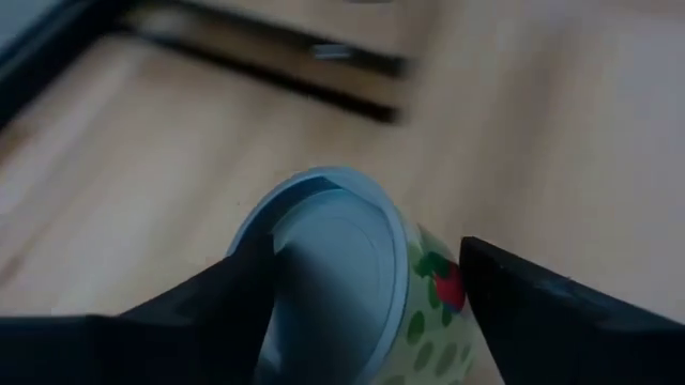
Q1. How far do the arm's fingertips sit from the light wooden board seen at <529, 160>, in inches? A rough figure will do. Write numbers in words.
A1. Four inches

Q2. The gripper tips — how far from the can, in inches? A rough figure will do. Write numbers in words.
A2. One inch

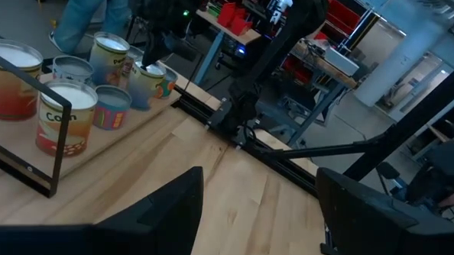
Q3. How far do the arm's fingertips sit from the light wooden board seen at <15, 139>, in inches? A rough figure will do. Write numbers in words.
A3. Seventeen inches

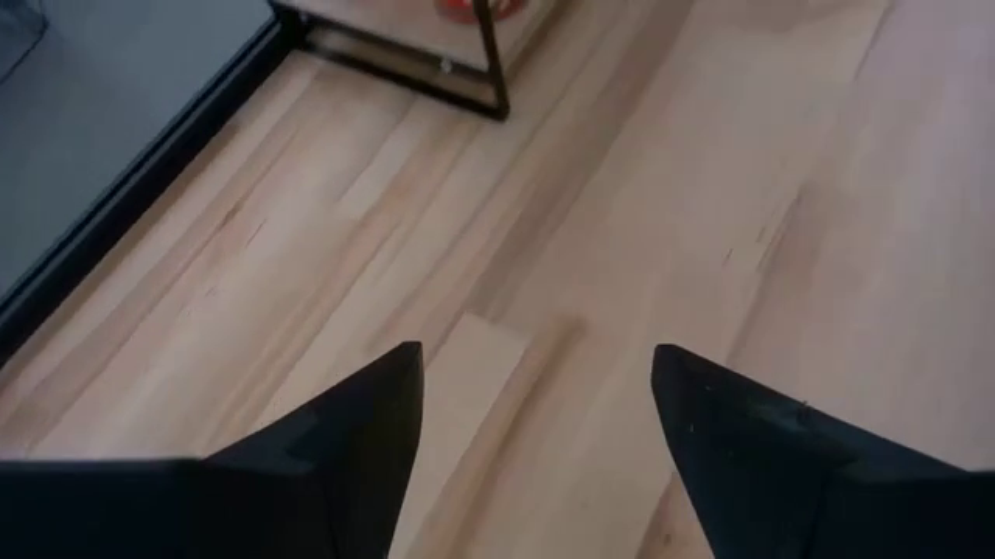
Q4. How far do the arm's fingertips sit from the light wooden board seen at <423, 30>, in inches? A rough figure will do. Write numbers in words.
A4. Twelve inches

